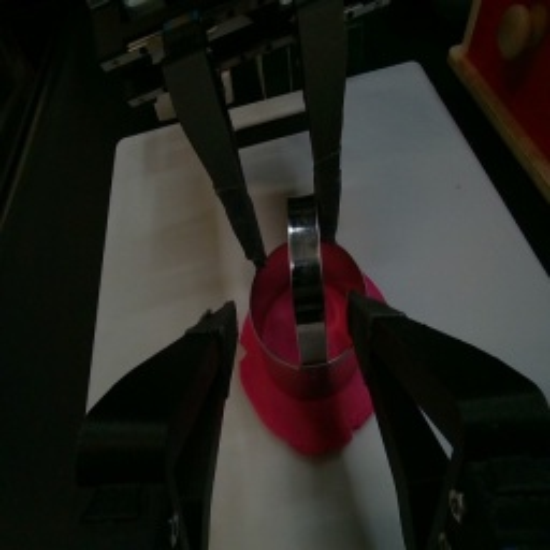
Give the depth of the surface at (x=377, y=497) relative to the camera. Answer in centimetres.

16.6 cm

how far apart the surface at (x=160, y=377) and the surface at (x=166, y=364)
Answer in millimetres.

6 mm

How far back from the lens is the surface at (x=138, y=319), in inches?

8.8 in

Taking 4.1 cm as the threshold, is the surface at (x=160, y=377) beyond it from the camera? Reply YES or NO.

YES

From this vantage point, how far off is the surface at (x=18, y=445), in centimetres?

19.3 cm

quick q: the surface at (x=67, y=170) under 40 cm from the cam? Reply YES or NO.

YES

